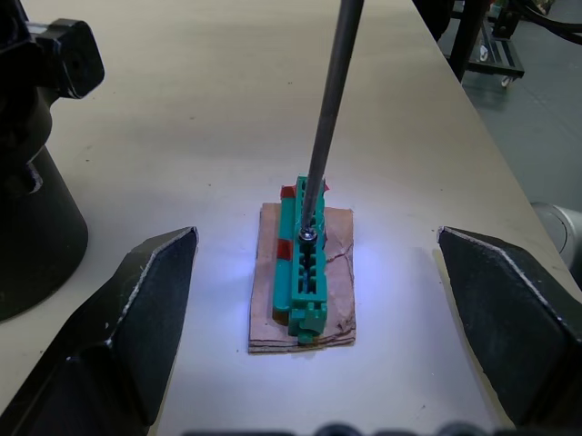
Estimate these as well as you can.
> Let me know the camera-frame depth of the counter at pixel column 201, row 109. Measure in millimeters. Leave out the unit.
157
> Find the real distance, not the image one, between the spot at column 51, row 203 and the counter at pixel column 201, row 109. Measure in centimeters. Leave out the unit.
8.3
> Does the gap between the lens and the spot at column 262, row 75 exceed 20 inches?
No
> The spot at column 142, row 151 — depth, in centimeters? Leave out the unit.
13.6
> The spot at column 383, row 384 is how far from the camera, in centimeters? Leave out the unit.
8.1
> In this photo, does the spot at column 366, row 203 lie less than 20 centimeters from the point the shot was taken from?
Yes
